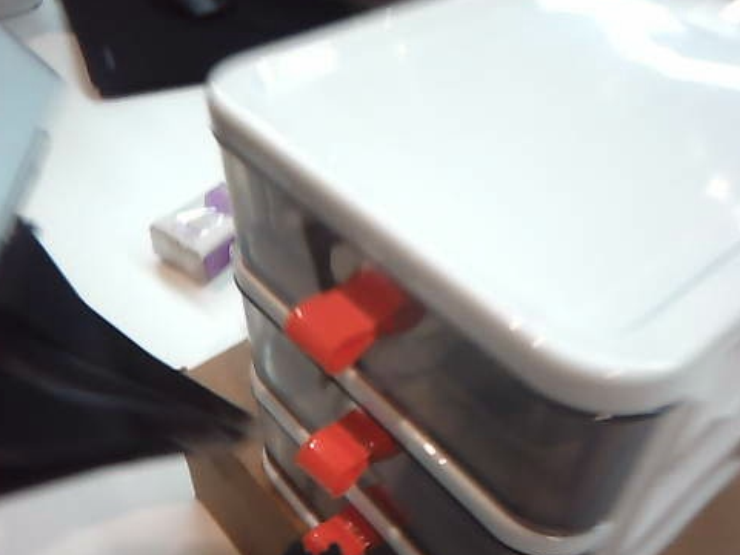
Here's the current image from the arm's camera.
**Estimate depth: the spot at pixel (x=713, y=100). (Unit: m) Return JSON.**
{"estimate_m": 0.171}

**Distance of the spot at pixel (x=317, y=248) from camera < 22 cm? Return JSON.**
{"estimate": true}

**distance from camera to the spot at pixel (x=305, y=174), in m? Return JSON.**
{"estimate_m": 0.148}

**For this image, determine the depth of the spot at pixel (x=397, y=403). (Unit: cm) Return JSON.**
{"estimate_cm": 16.1}

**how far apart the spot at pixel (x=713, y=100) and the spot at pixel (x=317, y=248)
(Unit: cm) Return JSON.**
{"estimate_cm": 10.3}

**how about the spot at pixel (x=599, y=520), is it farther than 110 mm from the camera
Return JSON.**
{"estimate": true}

